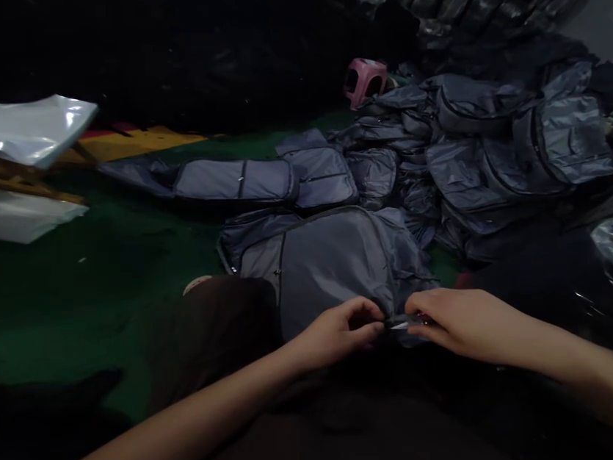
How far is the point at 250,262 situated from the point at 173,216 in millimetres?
612

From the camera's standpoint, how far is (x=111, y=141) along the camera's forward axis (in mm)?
1416

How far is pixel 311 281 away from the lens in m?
0.430

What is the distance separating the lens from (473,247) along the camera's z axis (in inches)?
39.88

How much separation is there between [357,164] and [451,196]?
1.842 feet

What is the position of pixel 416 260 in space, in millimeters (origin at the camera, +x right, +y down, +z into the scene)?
(187, 71, 369)

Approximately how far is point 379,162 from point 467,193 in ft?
1.632

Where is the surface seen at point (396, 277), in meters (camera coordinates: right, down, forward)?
(0.130, 0.092, 0.320)

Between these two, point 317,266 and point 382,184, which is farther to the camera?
point 382,184

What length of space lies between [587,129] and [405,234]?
3.788 ft

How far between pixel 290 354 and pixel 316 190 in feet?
3.256

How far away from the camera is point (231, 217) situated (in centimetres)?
105.9

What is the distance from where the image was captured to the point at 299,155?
124.2 centimetres

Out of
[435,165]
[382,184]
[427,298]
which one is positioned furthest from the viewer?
[382,184]

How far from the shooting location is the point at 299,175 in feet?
3.969

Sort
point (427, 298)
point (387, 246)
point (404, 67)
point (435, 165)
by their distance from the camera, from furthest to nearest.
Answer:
point (404, 67) → point (435, 165) → point (387, 246) → point (427, 298)

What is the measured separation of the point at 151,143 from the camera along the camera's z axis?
1.484 meters

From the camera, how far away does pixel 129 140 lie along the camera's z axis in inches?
57.05

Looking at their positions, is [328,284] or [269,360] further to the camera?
[328,284]

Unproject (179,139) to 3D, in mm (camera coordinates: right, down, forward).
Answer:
(-707, -692, 1530)

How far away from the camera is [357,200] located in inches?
45.00

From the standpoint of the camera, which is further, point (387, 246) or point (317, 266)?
point (317, 266)

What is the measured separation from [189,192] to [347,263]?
0.951 m
